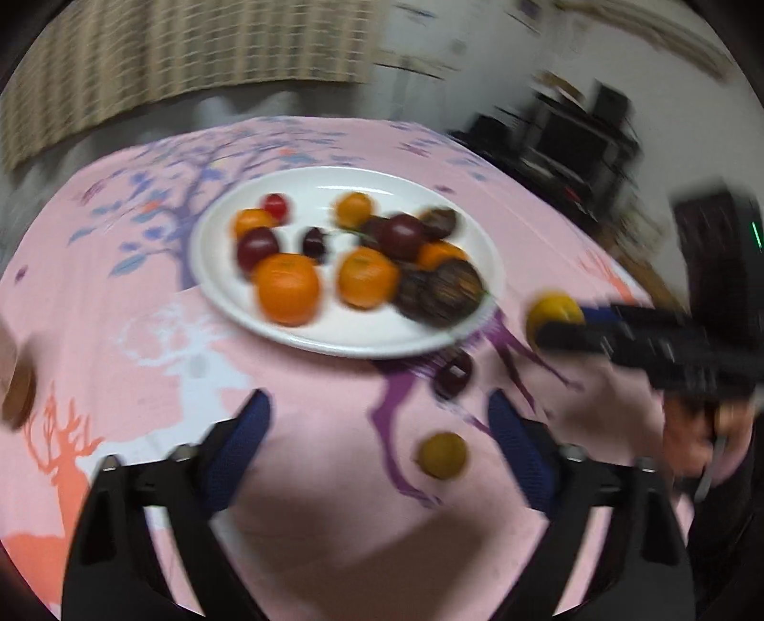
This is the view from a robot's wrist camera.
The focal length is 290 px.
### If a detector's box slid from the dark cherry at pixel (401, 236) onto the red cherry tomato at pixel (274, 203) by mistake, did it slide left or right?
Left

### Dragging a cursor across the photo from the right edge to the left edge, which would it pass first, the red cherry tomato at pixel (274, 203) or the dark cherry at pixel (401, 236)?
The dark cherry

